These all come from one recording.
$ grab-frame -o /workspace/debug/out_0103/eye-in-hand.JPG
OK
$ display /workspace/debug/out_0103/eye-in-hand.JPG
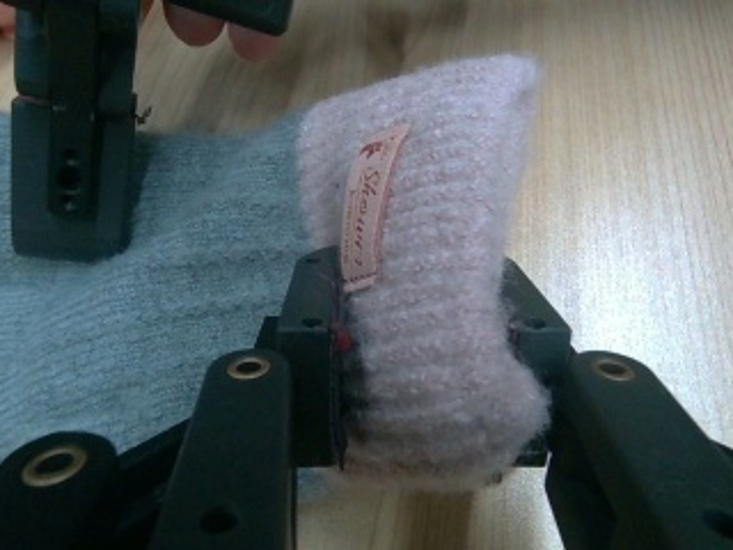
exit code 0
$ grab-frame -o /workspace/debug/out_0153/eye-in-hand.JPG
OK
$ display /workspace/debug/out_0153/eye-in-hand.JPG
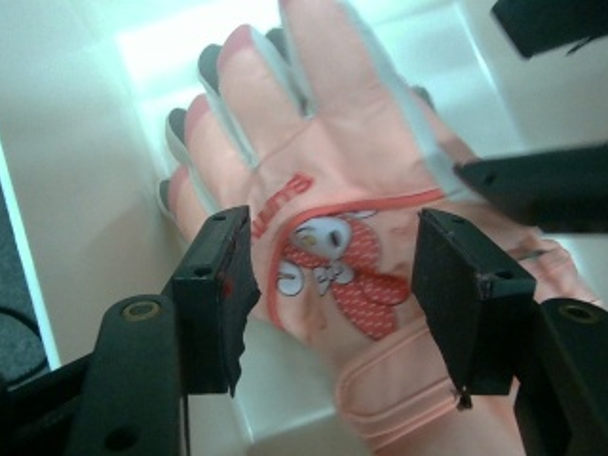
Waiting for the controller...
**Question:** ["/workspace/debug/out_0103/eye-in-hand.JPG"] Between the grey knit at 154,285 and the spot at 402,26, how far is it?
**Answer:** Around 124 mm.

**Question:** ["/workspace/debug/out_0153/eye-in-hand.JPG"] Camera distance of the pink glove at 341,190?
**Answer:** Around 105 mm.

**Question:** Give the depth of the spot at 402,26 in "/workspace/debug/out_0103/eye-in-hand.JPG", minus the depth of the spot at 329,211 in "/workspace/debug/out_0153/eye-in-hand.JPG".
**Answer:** 68 mm.

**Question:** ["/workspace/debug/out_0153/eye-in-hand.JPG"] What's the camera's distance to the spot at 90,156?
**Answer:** Around 146 mm.

